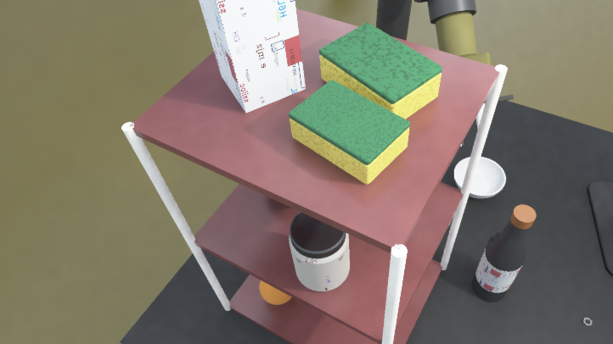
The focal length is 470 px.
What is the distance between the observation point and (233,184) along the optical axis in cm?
193.6

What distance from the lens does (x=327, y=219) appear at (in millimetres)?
398

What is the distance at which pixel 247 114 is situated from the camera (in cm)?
48.6

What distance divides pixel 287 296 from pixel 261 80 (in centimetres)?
43.8

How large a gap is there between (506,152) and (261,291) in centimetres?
60.1

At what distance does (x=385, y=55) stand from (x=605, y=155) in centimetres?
75.8

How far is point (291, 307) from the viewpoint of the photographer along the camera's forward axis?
2.668 feet

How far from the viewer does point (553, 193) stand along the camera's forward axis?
92.3 centimetres

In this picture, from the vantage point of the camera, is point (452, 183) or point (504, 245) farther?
point (452, 183)

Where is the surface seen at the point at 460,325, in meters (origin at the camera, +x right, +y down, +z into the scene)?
(0.260, 0.260, 0.772)

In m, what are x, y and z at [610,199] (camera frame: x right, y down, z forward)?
(0.597, 0.054, 0.890)

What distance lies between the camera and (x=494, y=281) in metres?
0.737

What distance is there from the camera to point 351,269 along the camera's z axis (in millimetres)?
606

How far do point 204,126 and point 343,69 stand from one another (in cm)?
15.0

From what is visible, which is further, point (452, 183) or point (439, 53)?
point (452, 183)

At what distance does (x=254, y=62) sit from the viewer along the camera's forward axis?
1.473 feet

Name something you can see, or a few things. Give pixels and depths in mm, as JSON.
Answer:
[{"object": "bottle", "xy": [503, 257], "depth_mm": 685}, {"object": "bowl", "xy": [484, 178], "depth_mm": 958}, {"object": "sponge", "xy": [350, 130], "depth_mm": 413}]
